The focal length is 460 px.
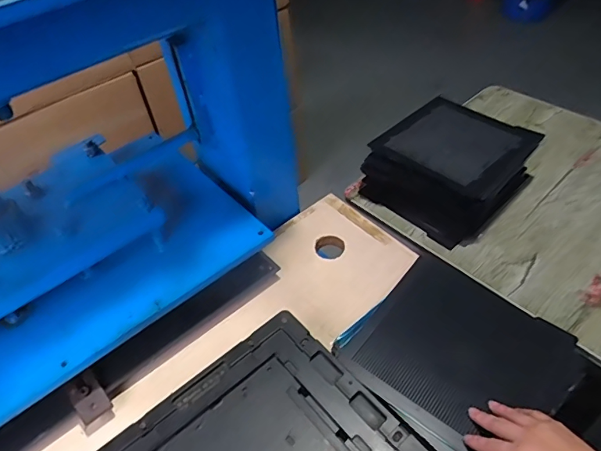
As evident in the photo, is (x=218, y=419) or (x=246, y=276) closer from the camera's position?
(x=218, y=419)

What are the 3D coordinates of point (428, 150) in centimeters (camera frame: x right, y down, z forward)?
(23.3, -13.6, 83.7)

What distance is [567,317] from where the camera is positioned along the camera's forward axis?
0.743 metres

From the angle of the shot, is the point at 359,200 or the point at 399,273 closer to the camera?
the point at 399,273

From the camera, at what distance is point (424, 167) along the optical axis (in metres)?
0.830

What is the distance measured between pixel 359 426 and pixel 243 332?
9.08 inches

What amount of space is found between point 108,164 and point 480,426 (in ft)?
2.063

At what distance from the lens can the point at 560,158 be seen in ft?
3.354

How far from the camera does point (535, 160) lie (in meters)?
1.009

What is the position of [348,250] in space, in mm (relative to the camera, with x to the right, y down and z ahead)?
(83, 43, 797)

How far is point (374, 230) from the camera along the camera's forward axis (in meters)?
0.808

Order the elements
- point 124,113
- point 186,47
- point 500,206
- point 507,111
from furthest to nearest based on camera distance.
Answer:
1. point 124,113
2. point 507,111
3. point 500,206
4. point 186,47

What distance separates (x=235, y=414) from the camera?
1.811 ft

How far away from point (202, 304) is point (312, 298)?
171 mm

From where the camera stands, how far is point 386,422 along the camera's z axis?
526mm

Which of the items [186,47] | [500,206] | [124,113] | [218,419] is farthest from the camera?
[124,113]

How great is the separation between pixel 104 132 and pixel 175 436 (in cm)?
107.6

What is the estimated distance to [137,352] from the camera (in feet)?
2.215

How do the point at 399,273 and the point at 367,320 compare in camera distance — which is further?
the point at 399,273

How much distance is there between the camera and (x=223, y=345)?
0.673m

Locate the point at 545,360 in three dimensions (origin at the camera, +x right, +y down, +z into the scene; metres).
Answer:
(0.336, 0.185, 0.628)

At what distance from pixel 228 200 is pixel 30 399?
368 millimetres

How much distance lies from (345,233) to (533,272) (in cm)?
33.3
